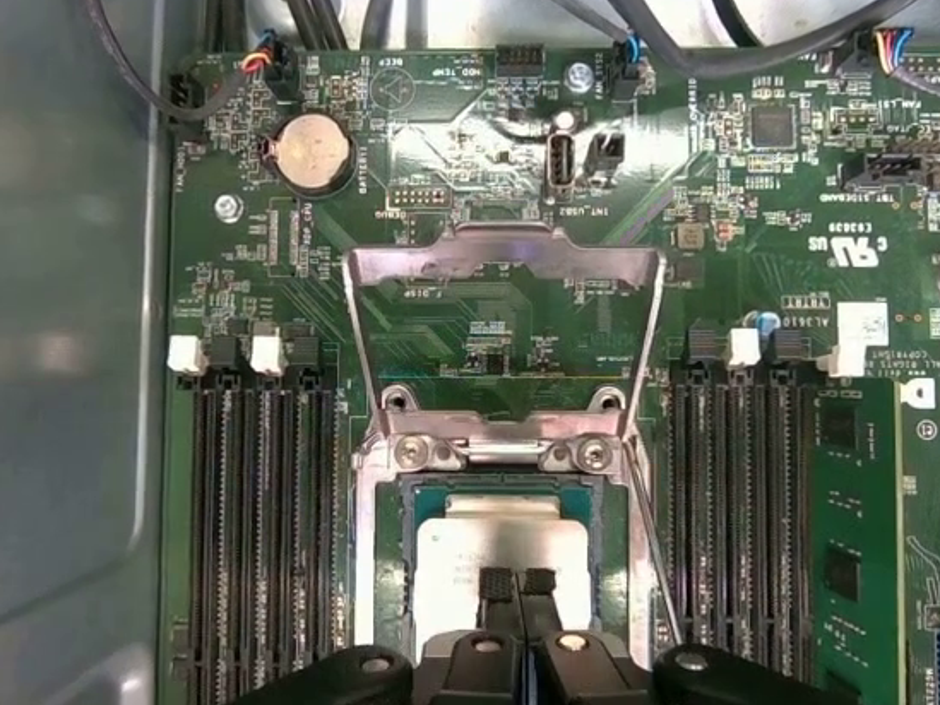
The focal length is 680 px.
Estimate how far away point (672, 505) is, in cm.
17.3
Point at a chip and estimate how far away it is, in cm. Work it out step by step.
Location: (769, 120)
Endpoints: (750, 126), (793, 126)
Size in the image = 793 - 750 = 43 px
Physical size: about 1.1 cm
Distance = focal length * physical size / size in the image = 680 * 1.1 / 43 = 17.4 cm
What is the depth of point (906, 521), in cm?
17.3
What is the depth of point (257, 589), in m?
0.176
